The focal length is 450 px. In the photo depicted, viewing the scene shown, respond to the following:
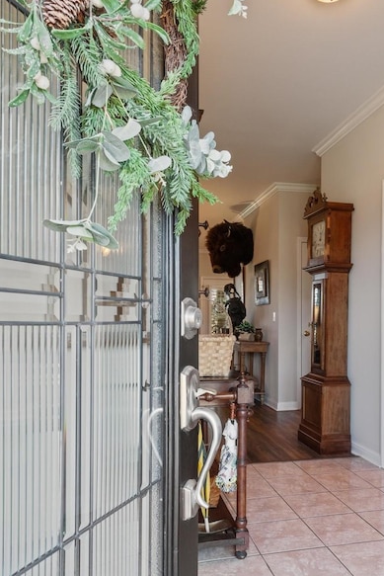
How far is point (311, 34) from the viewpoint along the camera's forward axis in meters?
2.89

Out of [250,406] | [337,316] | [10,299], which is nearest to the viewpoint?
[10,299]

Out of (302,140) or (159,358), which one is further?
(302,140)

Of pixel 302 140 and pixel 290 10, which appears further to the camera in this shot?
pixel 302 140

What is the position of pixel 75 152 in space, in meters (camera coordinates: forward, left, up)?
(0.72, 0.17, 0.20)

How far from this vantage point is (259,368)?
662 cm

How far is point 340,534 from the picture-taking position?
231 centimetres

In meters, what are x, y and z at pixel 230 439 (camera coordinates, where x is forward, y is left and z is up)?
(2.08, -0.18, -0.71)

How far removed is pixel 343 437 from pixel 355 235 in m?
1.80

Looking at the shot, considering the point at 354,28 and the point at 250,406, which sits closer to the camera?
the point at 250,406

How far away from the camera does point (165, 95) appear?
30.8 inches

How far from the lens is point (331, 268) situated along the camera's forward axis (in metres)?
4.04

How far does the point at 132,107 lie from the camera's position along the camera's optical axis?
0.71 metres

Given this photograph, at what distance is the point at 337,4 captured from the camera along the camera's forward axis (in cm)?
260

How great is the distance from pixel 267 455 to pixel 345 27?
127 inches

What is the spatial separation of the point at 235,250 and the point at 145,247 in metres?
6.12

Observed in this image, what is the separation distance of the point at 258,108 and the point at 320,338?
2.09 m

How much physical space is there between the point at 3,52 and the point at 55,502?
0.63 m

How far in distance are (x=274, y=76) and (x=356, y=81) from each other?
2.06 feet

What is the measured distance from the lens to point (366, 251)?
3815 millimetres

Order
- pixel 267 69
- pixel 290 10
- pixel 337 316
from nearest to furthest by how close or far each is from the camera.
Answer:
pixel 290 10, pixel 267 69, pixel 337 316

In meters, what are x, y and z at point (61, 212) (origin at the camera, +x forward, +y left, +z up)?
(0.74, 0.20, 0.11)

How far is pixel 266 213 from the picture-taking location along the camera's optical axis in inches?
261
